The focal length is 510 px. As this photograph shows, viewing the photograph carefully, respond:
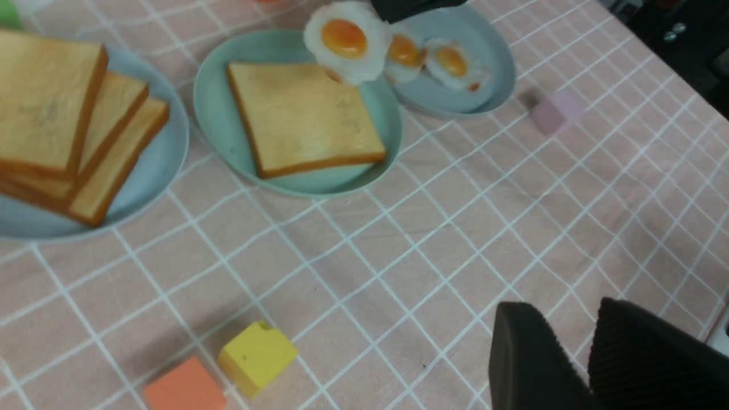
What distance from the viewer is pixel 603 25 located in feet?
2.480

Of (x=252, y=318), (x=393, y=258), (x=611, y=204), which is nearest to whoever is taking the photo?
(x=252, y=318)

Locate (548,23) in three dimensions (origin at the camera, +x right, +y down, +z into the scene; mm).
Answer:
(248, -258, 707)

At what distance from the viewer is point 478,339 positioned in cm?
41.6

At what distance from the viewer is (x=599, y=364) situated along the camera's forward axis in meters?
0.112

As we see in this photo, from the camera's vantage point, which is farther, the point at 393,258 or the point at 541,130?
the point at 541,130

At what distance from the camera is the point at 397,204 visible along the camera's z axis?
18.07 inches

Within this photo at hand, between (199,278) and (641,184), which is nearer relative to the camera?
(199,278)

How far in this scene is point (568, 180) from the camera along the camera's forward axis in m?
0.555

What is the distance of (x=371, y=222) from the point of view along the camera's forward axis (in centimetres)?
43.9

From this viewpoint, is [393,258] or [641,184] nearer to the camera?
[393,258]

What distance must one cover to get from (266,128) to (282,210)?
7.2 cm

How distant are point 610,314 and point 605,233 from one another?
0.466m

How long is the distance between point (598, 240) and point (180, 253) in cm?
39.9

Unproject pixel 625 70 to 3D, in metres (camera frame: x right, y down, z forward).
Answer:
(0.356, -0.194, 0.712)

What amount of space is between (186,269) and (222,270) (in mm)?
24

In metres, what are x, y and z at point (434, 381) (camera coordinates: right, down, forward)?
(0.051, 0.127, 0.384)

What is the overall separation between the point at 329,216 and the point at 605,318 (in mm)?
330

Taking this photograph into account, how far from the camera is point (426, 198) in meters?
0.474

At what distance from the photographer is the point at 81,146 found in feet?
1.122

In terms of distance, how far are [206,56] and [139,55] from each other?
56mm

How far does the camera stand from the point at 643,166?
2.016ft

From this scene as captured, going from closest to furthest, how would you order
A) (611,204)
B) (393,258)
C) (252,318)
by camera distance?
(252,318)
(393,258)
(611,204)
